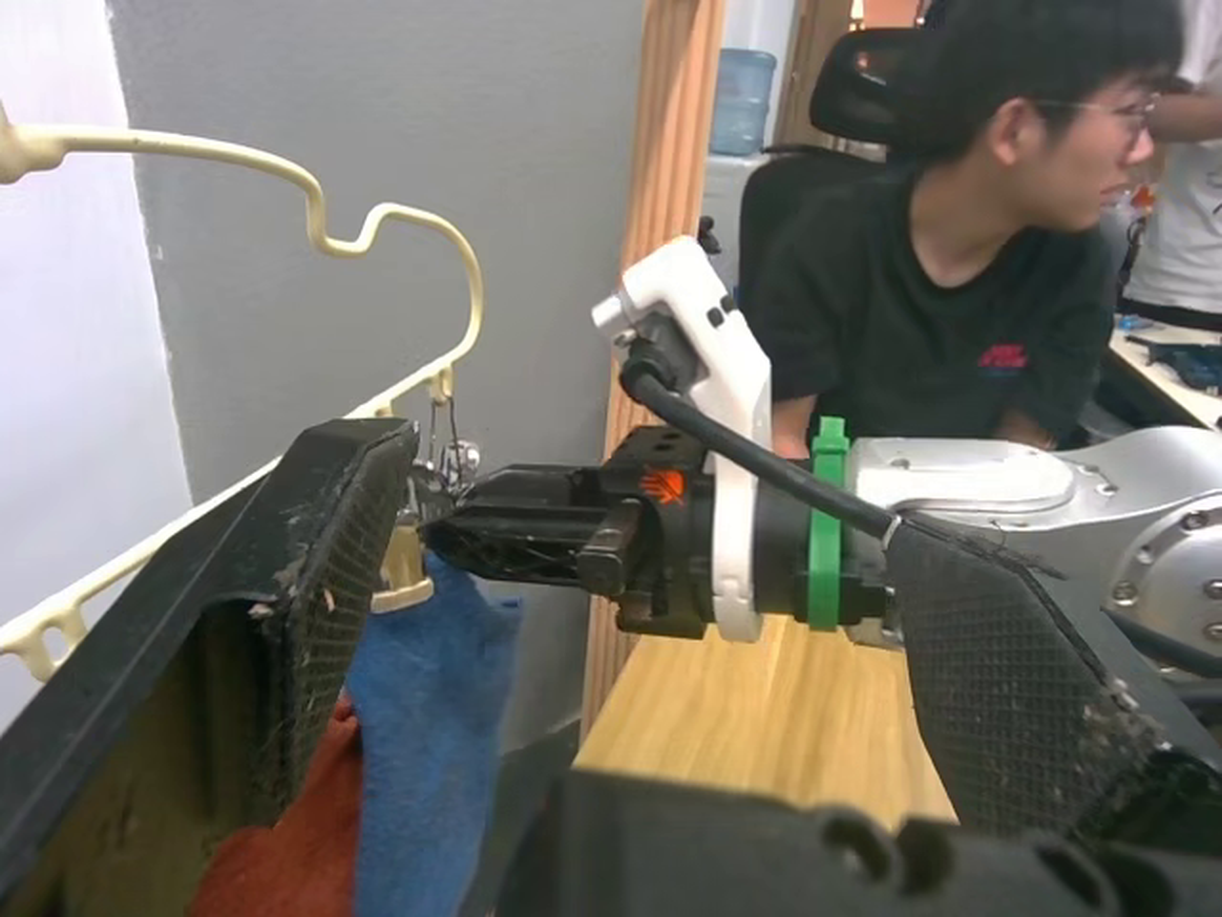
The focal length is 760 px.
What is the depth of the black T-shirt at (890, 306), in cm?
92.7
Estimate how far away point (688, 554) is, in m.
0.221
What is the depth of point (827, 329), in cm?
87.6
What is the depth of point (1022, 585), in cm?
7.8
